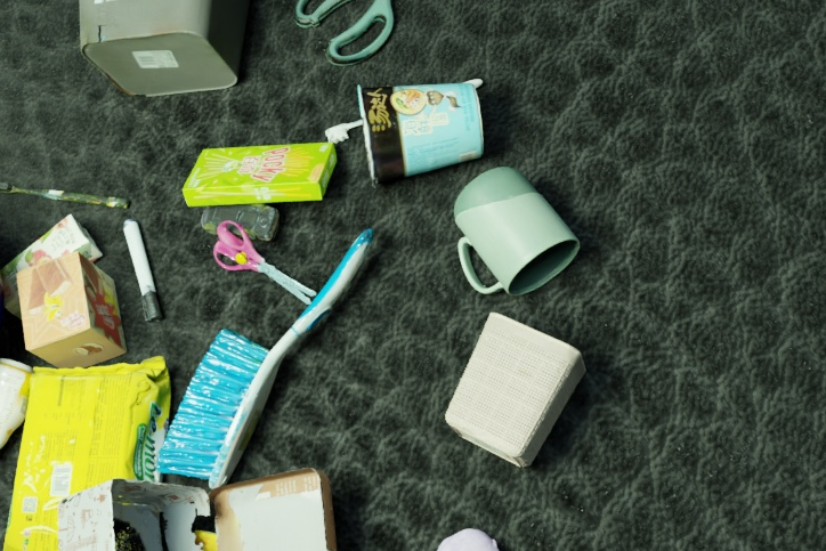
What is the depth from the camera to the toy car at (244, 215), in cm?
115.6
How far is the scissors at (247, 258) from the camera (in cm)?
111.8
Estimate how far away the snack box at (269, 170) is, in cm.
115.2
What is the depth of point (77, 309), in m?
1.107
